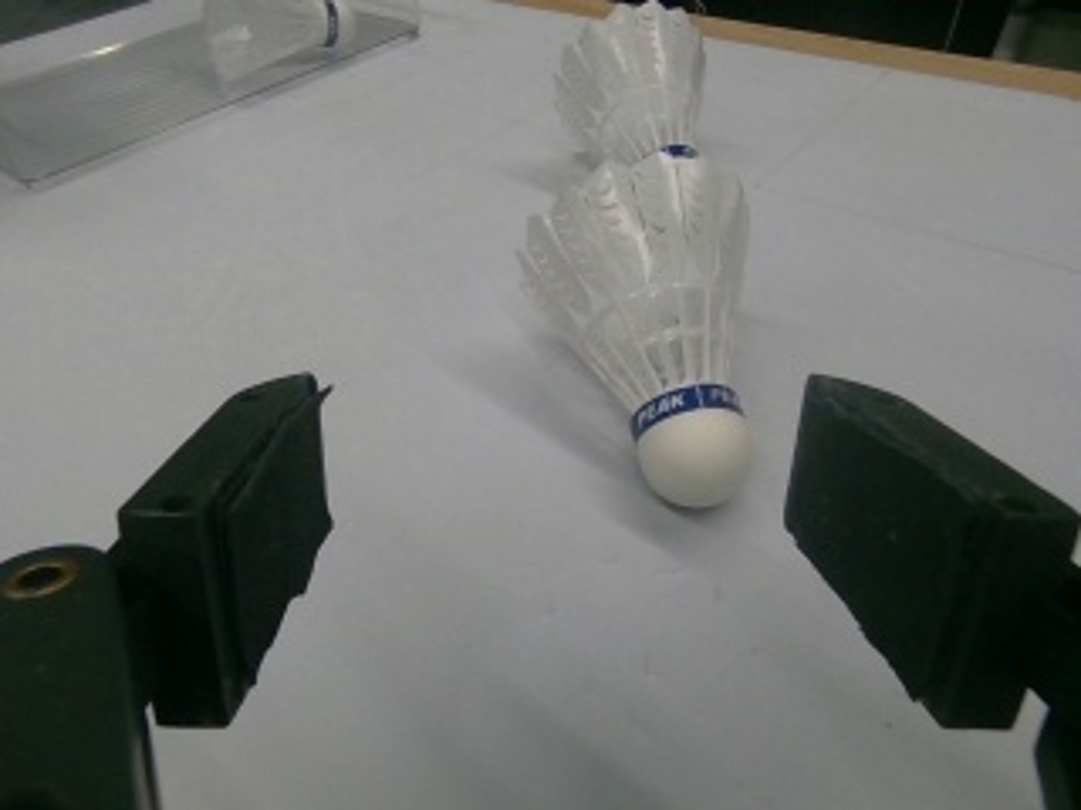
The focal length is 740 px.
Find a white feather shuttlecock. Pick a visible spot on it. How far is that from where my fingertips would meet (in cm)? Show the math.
Where the fingertips would meet: pixel (556, 461), depth ~ 11.2 cm
White feather shuttlecock: pixel (633, 258), depth ~ 17.7 cm
Ahead = object depth - fingertip depth = 17.7 - 11.2 = 6.5 cm
Right of the fingertips ~ 2.4 cm
Down from the fingertips ~ -4.4 cm
Distance = sqrt(ahead**2 + right**2 + down**2) = sqrt(6.5**2 + 2.4**2 + (-4.4)**2) = 8.2 cm
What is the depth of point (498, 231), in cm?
26.8
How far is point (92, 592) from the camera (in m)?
0.07
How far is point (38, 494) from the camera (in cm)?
18.7
